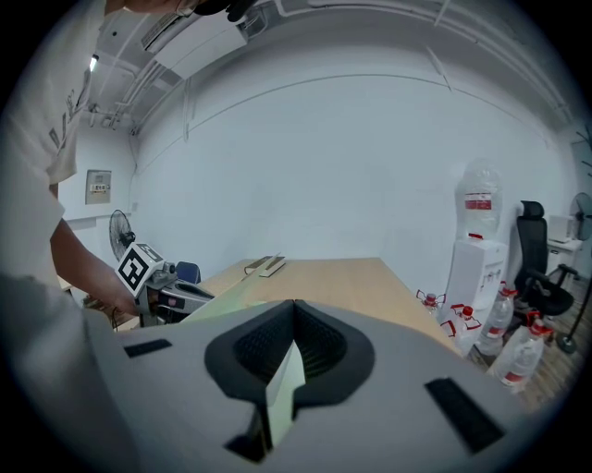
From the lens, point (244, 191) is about 1017 mm away.
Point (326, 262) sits 856 mm from the camera.
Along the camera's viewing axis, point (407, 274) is 795 mm out.
